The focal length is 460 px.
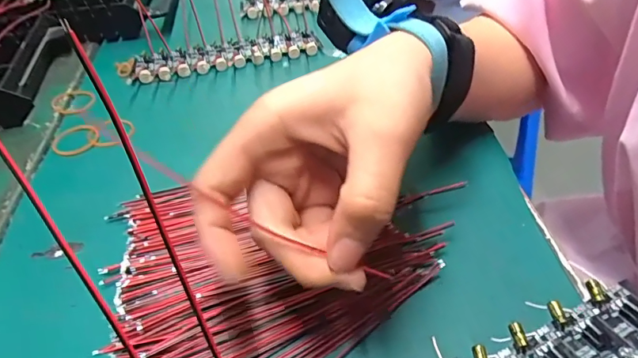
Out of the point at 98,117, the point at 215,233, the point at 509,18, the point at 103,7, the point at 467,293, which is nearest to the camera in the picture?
the point at 215,233

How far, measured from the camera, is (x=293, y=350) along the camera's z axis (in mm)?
200

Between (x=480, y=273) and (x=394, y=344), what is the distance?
0.198 ft

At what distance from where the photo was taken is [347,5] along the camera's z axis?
22.6cm

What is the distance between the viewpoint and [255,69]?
1.277 feet

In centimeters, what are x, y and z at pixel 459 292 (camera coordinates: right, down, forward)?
(6.7, 5.5, 22.1)

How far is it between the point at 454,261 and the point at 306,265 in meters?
0.096

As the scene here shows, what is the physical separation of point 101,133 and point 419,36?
0.766 feet

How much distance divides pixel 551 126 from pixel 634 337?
0.221m

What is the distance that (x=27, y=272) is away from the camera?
0.240 metres

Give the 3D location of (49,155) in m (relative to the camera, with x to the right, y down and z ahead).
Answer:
(-0.186, -0.016, 0.309)

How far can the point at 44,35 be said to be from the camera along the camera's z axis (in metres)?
0.398

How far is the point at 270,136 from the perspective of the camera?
0.172 m

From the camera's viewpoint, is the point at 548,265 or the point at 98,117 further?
the point at 98,117

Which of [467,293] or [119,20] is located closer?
[467,293]

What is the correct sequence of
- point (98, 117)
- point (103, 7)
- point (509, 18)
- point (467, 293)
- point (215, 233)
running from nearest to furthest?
point (215, 233) < point (467, 293) < point (509, 18) < point (98, 117) < point (103, 7)

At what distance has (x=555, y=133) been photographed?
0.339 meters

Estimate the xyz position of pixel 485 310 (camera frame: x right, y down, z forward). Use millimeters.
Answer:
(77, 61, 213)

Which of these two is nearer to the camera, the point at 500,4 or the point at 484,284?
the point at 484,284

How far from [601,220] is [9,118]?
45.8 centimetres

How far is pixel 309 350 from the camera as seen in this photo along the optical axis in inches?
7.91

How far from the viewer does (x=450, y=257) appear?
9.28 inches

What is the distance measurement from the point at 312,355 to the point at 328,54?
0.273 m
